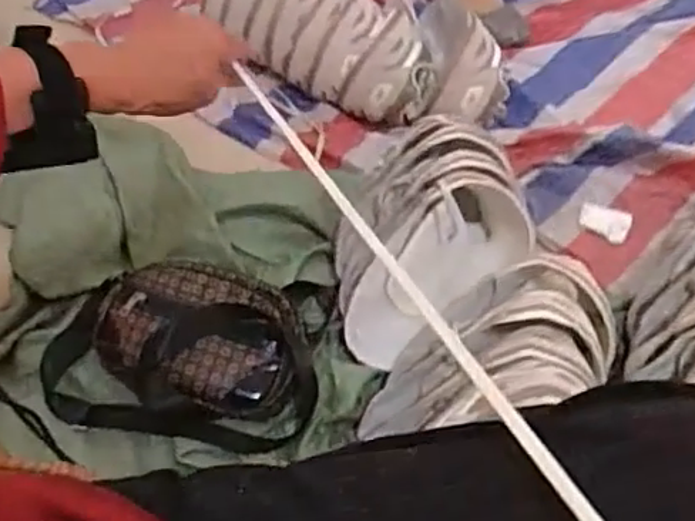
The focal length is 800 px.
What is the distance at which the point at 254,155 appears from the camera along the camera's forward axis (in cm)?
121.9

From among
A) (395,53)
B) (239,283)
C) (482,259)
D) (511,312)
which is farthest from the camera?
(395,53)

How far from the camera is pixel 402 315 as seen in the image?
0.956 meters

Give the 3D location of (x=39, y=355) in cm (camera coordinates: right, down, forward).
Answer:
(-37.2, 11.4, 97.2)

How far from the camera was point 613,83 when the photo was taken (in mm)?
1324

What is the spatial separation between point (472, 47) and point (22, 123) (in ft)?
2.385

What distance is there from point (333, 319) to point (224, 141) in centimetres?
44.6

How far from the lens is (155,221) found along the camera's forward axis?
110.6cm

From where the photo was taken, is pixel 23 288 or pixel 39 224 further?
pixel 39 224

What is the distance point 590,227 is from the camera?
1097 mm

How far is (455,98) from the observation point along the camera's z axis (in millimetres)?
1117

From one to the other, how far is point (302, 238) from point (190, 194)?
0.663 feet

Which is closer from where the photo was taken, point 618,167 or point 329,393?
point 329,393

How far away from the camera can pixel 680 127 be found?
1.228 metres

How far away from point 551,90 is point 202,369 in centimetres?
80.1

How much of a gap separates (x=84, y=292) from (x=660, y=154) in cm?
79.3

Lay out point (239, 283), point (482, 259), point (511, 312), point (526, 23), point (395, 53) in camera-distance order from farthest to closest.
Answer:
point (526, 23) > point (395, 53) > point (482, 259) > point (239, 283) > point (511, 312)

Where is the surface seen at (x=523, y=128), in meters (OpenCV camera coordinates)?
(0.261, -0.196, 1.179)

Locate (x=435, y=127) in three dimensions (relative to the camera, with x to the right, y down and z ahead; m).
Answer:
(0.112, -0.170, 1.013)

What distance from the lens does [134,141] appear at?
1.160m

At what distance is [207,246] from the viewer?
41.01 inches

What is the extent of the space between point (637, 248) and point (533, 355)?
404 millimetres
